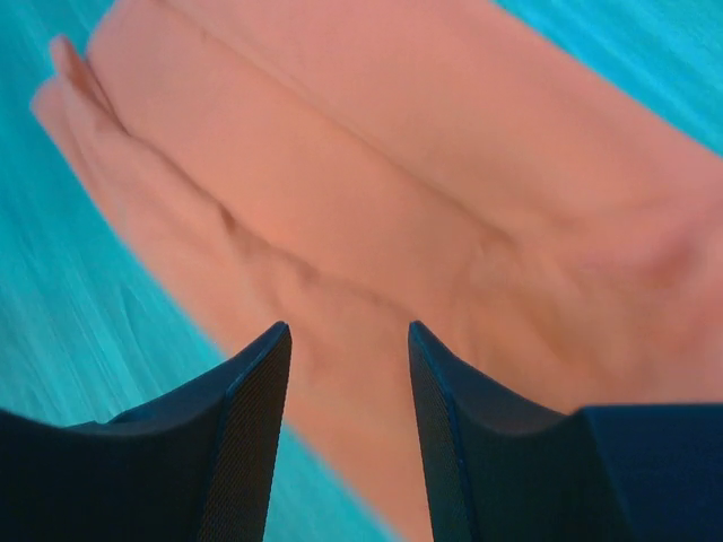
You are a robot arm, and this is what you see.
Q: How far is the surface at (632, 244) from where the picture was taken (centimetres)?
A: 20.3 centimetres
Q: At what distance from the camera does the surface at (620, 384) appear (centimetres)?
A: 19.6 centimetres
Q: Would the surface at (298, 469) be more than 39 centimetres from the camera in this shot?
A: No
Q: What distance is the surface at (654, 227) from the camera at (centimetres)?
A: 20.1 centimetres
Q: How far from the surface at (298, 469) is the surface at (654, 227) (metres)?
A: 0.229 metres
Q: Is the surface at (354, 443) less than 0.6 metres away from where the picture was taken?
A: Yes
